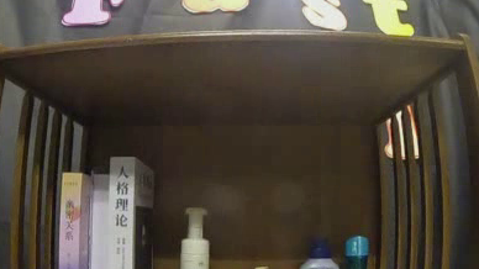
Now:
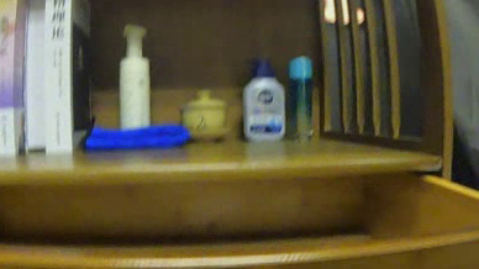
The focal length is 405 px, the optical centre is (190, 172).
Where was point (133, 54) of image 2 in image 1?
[194, 235]
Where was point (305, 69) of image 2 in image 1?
[361, 247]
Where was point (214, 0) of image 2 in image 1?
[277, 166]
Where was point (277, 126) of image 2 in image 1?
out of view
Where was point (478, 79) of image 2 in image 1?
out of view
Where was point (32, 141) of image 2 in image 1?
out of view
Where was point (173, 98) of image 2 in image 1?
out of view
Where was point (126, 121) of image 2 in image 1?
out of view
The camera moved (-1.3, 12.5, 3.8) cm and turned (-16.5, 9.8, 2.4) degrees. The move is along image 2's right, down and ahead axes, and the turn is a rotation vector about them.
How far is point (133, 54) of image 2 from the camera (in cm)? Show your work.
In image 1: (194, 235)
Lens distortion: too large to triangulate
Depth ≈ 56.7 cm
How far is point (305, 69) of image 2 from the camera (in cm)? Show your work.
In image 1: (361, 247)
Lens distortion: too large to triangulate
Depth ≈ 57.6 cm
